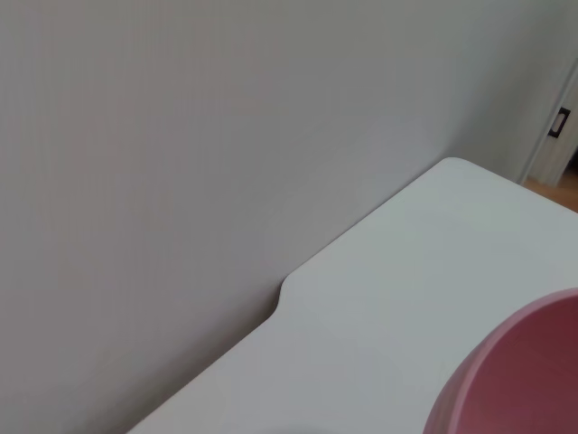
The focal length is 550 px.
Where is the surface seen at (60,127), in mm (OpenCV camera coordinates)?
(-107, -44, 268)

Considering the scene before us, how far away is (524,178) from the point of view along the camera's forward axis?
148.5 centimetres

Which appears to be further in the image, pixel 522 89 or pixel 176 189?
pixel 522 89

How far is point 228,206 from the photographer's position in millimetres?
418

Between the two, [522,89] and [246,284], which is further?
[522,89]

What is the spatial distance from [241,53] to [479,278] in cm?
38.6

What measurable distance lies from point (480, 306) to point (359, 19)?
311mm

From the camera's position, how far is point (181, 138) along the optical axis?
1.112 ft

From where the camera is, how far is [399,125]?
610mm

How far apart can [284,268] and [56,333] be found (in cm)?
25.8

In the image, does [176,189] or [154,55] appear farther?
[176,189]

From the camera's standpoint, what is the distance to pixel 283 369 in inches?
18.71

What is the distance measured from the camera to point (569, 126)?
2.115 metres

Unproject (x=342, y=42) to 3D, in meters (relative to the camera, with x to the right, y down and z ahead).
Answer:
(0.047, -0.138, 0.433)

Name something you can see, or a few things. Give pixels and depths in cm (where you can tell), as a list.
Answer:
- notch (284, 289): 55.1 cm
- bowl (527, 380)

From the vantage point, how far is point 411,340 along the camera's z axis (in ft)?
1.698

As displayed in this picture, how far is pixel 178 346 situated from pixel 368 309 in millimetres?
191

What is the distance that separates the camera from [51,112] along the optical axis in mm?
260
